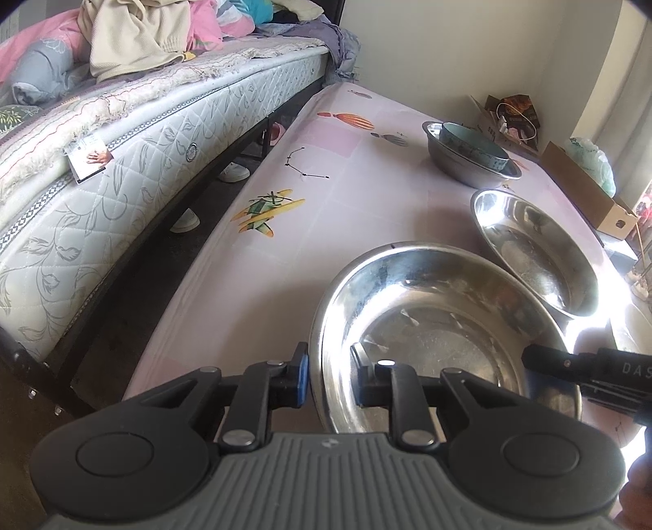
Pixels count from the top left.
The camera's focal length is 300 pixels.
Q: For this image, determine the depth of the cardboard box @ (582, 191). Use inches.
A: Looks like 28.3in.
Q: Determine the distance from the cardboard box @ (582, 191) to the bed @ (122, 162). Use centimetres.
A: It's about 123.5cm.
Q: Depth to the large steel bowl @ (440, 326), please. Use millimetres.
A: About 196mm from the camera.
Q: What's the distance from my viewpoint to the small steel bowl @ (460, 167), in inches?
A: That's 14.3in.
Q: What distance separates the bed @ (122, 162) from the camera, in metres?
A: The camera is 0.370m from the bed @ (122, 162).
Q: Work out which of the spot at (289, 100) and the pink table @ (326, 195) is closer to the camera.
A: The pink table @ (326, 195) is closest.
